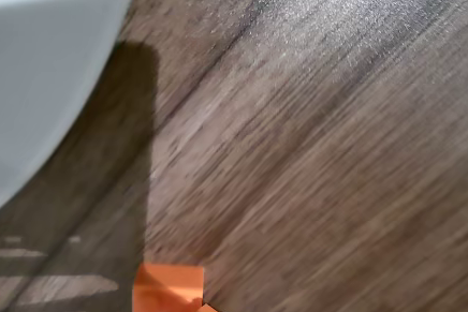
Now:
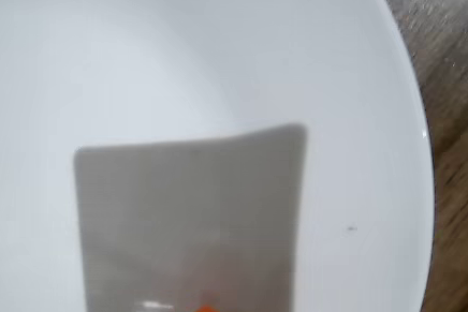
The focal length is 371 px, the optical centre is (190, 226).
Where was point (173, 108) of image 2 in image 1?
out of view
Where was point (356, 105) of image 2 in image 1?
out of view
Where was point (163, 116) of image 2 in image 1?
out of view
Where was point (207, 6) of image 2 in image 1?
out of view
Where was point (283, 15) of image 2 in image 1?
out of view
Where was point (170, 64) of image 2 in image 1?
out of view
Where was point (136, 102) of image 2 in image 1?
out of view
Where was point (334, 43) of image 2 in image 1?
out of view
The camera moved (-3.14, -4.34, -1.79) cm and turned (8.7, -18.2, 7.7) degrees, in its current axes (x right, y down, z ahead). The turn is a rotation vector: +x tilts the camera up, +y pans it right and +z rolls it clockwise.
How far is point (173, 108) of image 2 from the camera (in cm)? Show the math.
In image 1: out of view, so can't triangulate
Depth by eye ≈ 10.1 cm
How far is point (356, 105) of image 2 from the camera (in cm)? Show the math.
In image 1: out of view, so can't triangulate
Depth by eye ≈ 7.7 cm
